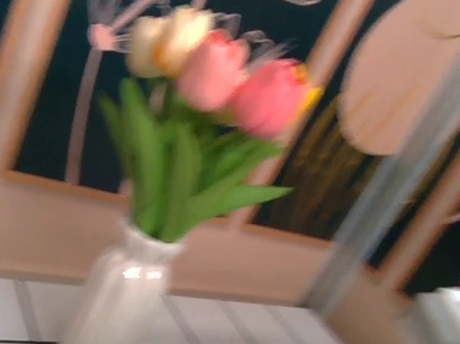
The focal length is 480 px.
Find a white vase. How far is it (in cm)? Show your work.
Pixel: (129, 282)
Edge pixels: (82, 296), (148, 325)
Size in pixels = √((148 - 82)² + (325 - 296)²) = 72 px
True size ≈ 5.6 cm
Distance from the camera = focal length × true size / size in pixels = 480 × 5.6 / 72 = 37.3 cm
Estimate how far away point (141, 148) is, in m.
0.30
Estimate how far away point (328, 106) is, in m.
0.65
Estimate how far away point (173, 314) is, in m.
0.61
